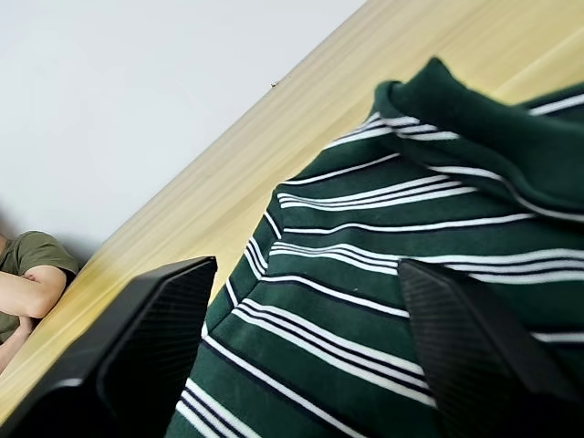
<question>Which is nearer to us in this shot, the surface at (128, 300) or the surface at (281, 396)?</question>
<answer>The surface at (128, 300) is closer.</answer>
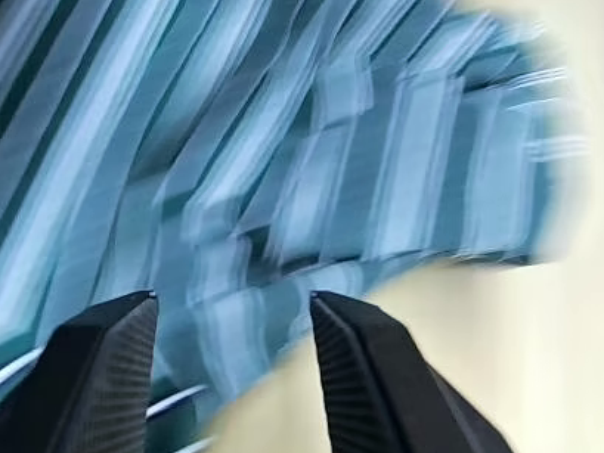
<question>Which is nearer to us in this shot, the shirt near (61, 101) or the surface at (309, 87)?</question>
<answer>The shirt near (61, 101) is closer.</answer>
